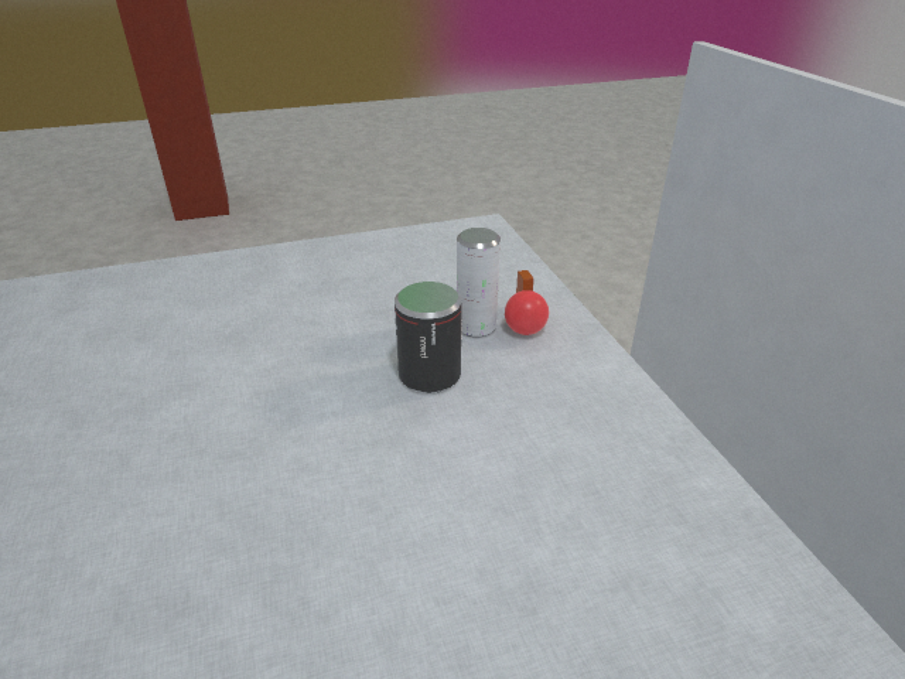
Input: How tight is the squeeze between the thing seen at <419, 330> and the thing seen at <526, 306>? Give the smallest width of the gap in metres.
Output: Roughly 0.089 m.
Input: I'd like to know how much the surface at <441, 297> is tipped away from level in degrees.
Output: Roughly 0 deg.
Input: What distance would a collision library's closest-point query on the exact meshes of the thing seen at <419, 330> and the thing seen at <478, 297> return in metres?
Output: Roughly 0.054 m.
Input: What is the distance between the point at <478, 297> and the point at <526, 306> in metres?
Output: Roughly 0.061 m.
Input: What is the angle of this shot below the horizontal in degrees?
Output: Roughly 35 deg.
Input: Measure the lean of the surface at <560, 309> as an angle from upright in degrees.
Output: Roughly 90 deg.
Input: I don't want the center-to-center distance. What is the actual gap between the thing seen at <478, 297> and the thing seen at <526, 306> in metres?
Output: Roughly 0.010 m.
